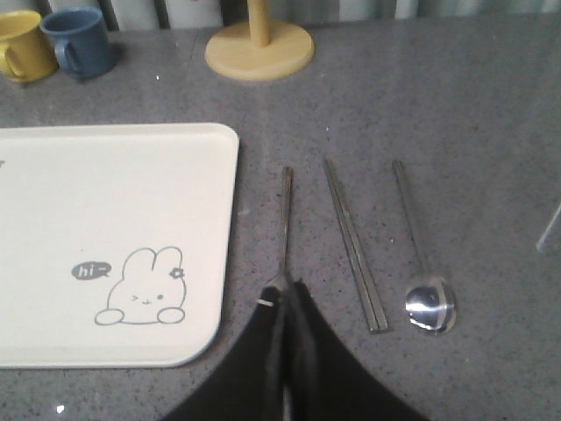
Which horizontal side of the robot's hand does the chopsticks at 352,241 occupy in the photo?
right
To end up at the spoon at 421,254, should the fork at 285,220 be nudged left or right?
right
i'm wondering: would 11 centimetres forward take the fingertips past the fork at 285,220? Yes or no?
No.
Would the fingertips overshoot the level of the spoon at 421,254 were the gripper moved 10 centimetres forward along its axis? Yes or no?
No.
